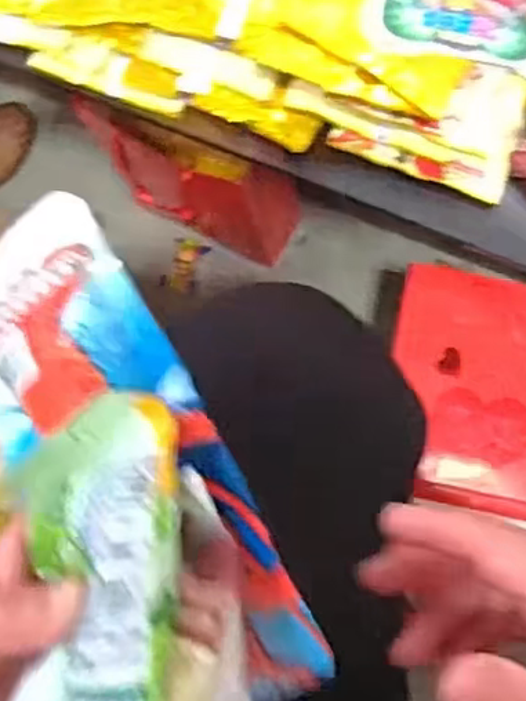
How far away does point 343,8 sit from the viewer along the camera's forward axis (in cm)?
44.4

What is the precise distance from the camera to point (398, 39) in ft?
1.443

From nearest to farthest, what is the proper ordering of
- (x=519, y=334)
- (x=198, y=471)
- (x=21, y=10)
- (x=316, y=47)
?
(x=198, y=471), (x=316, y=47), (x=21, y=10), (x=519, y=334)

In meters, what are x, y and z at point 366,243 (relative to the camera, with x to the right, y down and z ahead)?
(0.122, -0.125, 0.935)

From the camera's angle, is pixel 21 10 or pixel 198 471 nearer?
pixel 198 471

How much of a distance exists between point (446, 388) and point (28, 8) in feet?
1.510

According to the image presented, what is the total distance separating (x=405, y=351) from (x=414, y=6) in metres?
0.351

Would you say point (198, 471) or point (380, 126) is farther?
point (380, 126)

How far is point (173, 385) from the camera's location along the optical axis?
1.007 feet

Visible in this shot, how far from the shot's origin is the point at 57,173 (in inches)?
40.54

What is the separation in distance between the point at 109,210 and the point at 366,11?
0.642 metres

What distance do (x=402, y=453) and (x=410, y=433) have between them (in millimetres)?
13

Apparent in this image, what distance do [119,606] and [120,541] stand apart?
1.9cm

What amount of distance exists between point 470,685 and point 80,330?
183 millimetres

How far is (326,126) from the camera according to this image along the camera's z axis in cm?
47.1

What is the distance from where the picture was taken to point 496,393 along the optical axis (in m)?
0.728

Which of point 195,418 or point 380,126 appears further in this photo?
point 380,126

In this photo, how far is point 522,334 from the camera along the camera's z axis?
73.1 centimetres

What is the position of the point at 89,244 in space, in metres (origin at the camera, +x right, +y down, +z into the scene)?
(-0.065, -0.041, 0.315)

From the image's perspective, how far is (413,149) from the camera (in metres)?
0.459

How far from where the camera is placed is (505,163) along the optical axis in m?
0.452

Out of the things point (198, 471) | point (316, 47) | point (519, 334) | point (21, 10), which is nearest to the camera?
point (198, 471)

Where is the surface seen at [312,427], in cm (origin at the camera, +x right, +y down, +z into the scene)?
(3.1, 4.4, 49.5)
